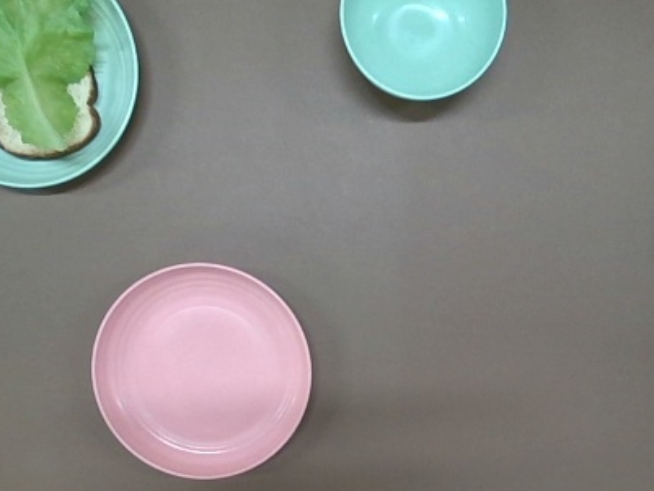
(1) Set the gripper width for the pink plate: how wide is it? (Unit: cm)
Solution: Approximately 19.7 centimeters
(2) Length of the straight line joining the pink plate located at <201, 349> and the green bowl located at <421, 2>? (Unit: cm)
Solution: Approximately 36.2 centimeters
